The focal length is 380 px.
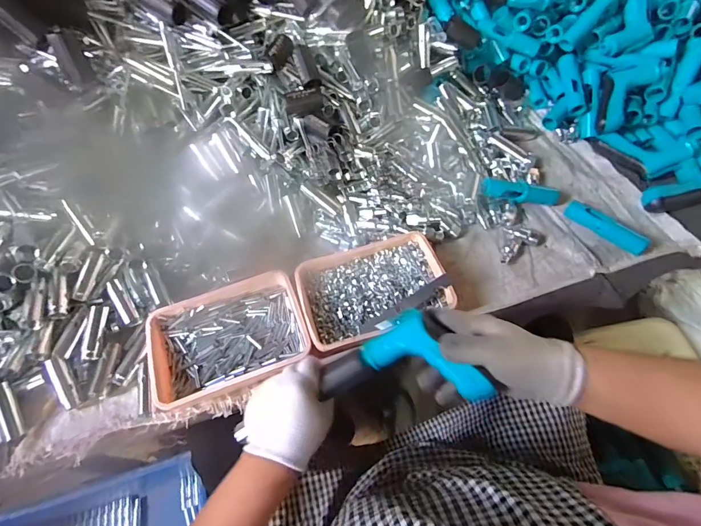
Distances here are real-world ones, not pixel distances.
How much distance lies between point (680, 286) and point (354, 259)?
2.368ft

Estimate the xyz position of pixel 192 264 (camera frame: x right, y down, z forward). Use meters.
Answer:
(-0.239, 0.003, 0.574)

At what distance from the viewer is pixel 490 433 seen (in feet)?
1.97

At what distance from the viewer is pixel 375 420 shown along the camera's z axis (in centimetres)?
92.4

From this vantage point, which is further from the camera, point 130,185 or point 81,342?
point 130,185

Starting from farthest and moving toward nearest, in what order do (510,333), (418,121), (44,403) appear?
(418,121) > (44,403) > (510,333)

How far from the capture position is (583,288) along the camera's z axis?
0.56m

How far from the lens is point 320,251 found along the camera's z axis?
598 millimetres

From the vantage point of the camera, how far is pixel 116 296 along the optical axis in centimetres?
53.5

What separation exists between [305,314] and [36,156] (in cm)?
43.0

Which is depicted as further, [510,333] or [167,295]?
[167,295]

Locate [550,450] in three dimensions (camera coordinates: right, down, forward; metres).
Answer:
(0.294, 0.276, 0.556)

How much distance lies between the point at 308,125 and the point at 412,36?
0.29 meters

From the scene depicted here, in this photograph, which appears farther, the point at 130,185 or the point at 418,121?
the point at 418,121

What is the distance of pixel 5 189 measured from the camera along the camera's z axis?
0.49 metres

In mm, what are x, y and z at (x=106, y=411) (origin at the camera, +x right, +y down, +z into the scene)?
(-313, 191, 487)

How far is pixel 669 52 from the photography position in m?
0.68

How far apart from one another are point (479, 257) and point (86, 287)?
57.6cm

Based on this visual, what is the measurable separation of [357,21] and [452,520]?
715 mm

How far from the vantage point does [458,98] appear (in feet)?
2.30

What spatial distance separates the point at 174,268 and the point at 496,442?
0.56 metres

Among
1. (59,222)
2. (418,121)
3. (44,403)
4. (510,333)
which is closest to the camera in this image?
(510,333)

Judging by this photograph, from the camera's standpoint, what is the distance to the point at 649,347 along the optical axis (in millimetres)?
847
